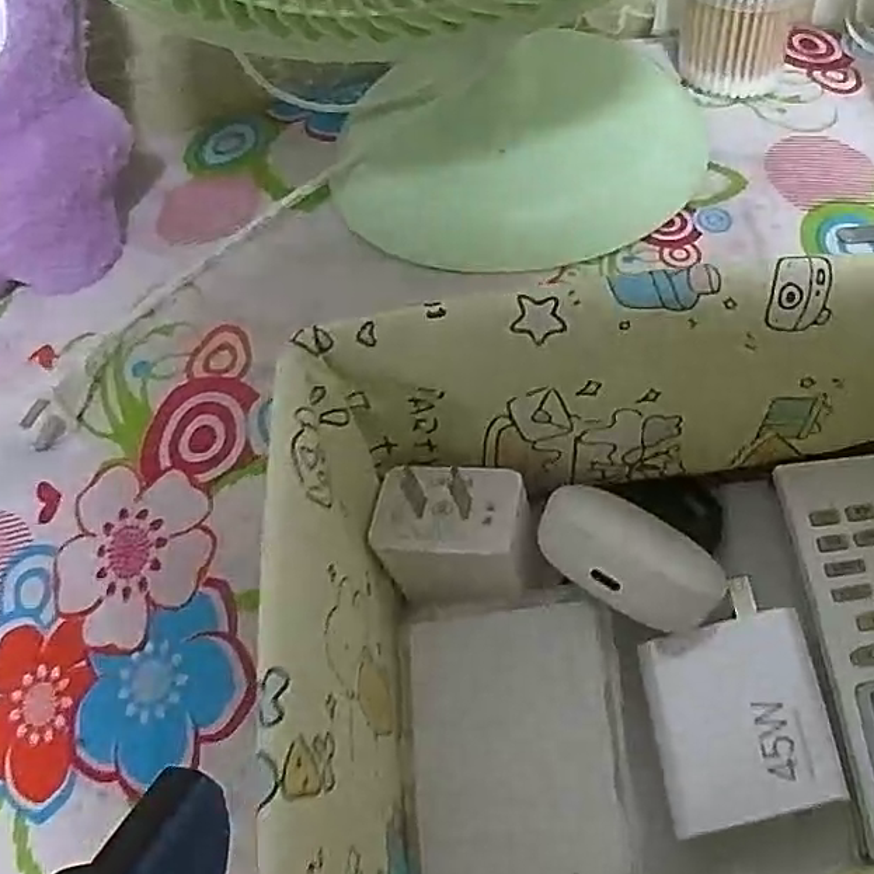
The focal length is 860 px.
**Question:** If the image were mirrored left to right before planning, on which side, left or right, would the white charger at (742, 731) appear?
**Answer:** Left

**Question:** If I add a logo on one half, which half makes it overlap the white charger at (742, 731), right or left?
**Answer:** Right

